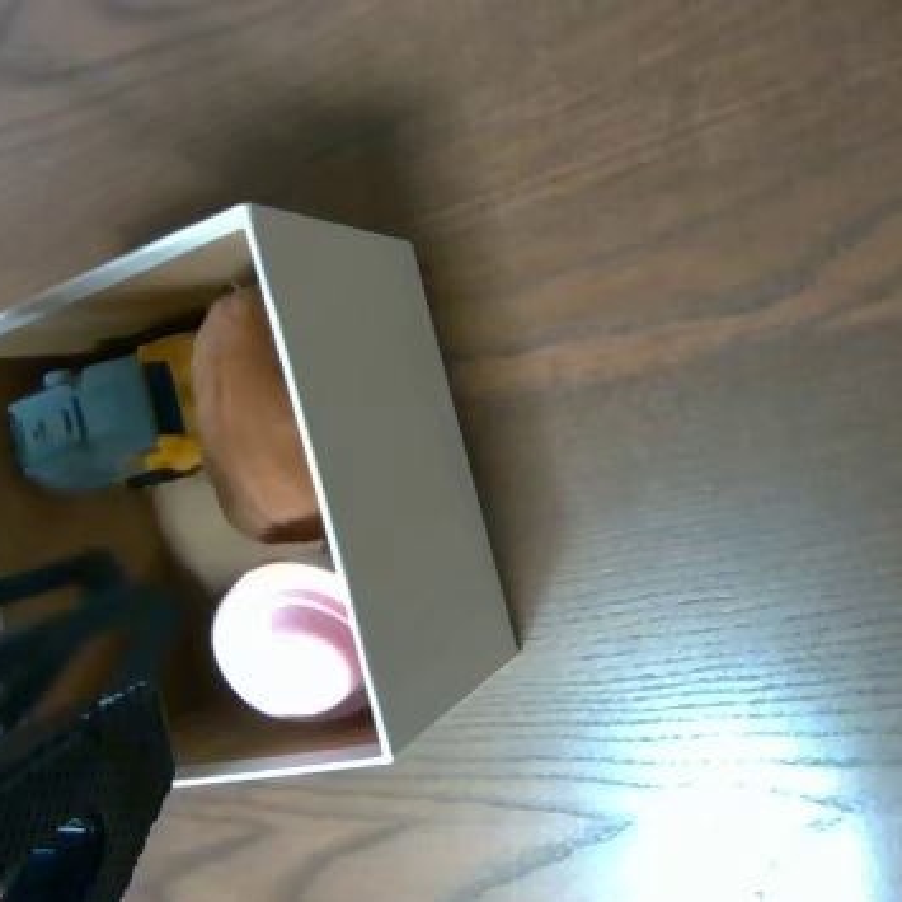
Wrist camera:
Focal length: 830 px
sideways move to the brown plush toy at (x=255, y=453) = left: 10.9 centimeters
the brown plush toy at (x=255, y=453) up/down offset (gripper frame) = down: 5.5 centimeters
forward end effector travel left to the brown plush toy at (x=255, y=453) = 20.3 centimeters
